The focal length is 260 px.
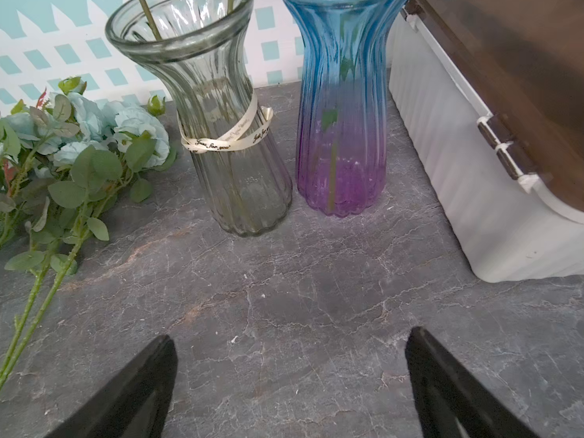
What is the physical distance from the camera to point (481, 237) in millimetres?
245

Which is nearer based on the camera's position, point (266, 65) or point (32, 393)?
point (32, 393)

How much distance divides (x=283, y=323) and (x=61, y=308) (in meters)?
0.262

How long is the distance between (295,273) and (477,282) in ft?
0.605

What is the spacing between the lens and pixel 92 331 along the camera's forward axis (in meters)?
0.289

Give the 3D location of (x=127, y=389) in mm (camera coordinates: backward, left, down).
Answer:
(-72, 44, 42)

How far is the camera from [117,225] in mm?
358

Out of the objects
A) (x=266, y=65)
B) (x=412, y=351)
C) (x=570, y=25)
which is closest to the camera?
(x=412, y=351)

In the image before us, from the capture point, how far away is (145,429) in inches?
3.27

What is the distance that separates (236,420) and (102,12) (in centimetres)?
57.5

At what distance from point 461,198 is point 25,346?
0.483 meters

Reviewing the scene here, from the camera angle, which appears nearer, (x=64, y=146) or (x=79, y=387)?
(x=79, y=387)

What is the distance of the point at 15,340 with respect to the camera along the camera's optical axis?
0.277 meters

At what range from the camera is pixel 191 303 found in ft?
0.960

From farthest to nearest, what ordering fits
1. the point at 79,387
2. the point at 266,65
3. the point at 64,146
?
the point at 266,65
the point at 64,146
the point at 79,387

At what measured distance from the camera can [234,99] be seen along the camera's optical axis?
199 mm

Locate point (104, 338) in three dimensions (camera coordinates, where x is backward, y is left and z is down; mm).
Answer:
(-284, 201, 119)

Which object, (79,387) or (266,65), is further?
(266,65)

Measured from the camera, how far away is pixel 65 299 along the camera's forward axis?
0.311 metres

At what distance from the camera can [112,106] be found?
1.271 ft

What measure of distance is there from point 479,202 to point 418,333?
0.194 m

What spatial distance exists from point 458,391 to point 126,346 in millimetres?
309

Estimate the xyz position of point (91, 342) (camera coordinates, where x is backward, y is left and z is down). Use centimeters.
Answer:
(-28.3, 21.5, 12.2)
